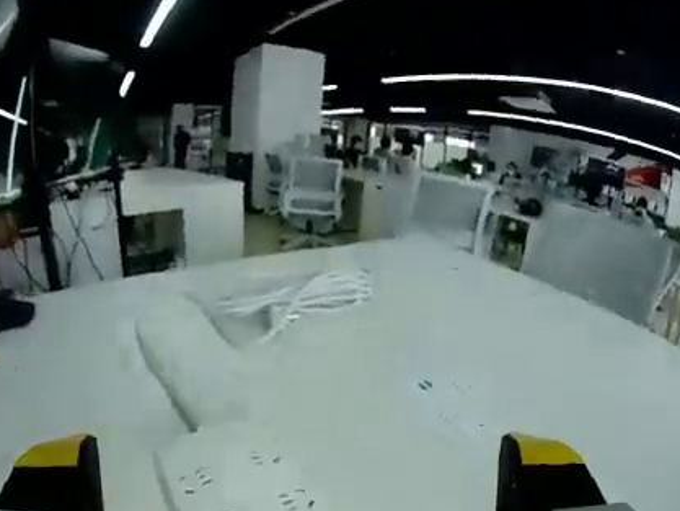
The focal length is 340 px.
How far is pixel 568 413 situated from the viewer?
11.83 inches

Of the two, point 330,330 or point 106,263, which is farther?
point 106,263

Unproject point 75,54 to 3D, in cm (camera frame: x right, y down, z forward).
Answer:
(-117.4, -100.5, 105.9)

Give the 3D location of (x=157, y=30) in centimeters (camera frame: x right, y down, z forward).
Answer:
(-208.2, -285.4, 313.4)

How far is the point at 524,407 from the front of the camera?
1.030 feet

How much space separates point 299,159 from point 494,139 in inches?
107.10

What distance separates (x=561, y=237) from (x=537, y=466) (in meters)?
1.043

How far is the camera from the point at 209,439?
210 mm

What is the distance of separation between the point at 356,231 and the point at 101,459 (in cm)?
311.7

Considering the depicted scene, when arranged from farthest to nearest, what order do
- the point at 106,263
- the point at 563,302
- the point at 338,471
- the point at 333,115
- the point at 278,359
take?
the point at 333,115 → the point at 106,263 → the point at 563,302 → the point at 278,359 → the point at 338,471

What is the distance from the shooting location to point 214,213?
202.7 centimetres

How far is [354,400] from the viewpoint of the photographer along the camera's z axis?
0.315 metres

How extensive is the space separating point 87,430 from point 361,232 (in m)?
2.958

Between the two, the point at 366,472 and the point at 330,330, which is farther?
the point at 330,330

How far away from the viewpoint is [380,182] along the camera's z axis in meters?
2.966

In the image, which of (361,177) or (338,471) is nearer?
(338,471)

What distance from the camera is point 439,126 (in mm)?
4501

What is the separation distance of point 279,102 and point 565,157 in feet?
12.121

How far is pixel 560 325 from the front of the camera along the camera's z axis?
0.531 meters

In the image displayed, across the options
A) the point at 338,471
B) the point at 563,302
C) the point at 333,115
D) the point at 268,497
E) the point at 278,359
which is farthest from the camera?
the point at 333,115

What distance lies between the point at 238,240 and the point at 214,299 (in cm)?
175.3

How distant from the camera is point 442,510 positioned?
0.637 ft

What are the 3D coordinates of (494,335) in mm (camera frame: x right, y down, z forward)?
(236, 113, 474)
